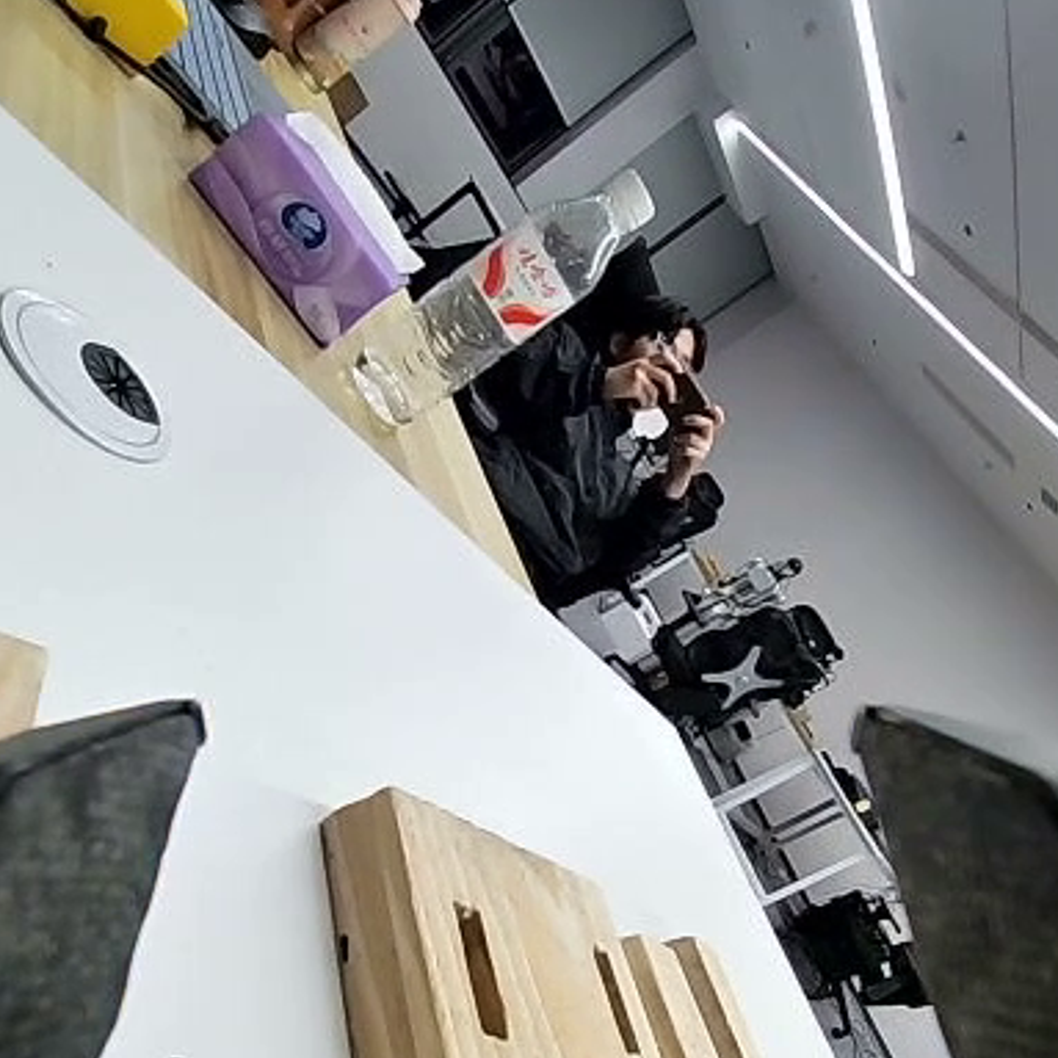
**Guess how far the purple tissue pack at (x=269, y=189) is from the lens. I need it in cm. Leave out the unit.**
52.3

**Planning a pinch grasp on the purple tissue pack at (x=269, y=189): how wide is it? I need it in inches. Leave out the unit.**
2.8

